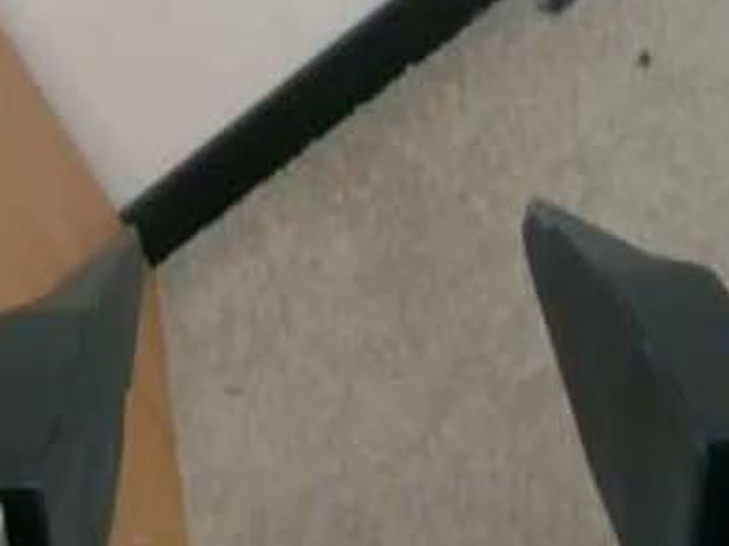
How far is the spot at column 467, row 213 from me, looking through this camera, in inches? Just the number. 27.5
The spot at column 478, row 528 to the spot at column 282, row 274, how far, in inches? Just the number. 10.4
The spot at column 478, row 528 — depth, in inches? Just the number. 21.5
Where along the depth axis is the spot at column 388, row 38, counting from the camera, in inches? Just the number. 32.3
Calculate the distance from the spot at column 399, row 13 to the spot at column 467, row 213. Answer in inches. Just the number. 7.5
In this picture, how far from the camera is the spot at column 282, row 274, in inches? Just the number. 29.3
